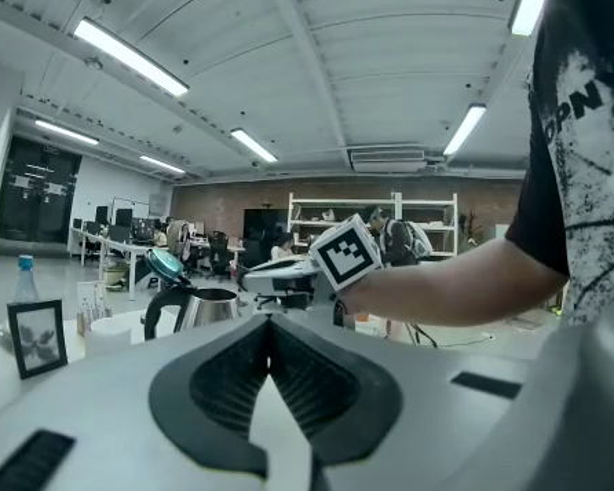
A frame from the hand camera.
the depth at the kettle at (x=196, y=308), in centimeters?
33.4 cm.
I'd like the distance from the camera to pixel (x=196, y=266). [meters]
4.557 m.
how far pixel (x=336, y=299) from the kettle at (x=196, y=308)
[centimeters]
24.6 cm.
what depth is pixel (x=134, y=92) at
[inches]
67.4 in.
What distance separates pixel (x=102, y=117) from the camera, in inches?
80.7 in.
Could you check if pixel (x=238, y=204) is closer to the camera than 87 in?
No.
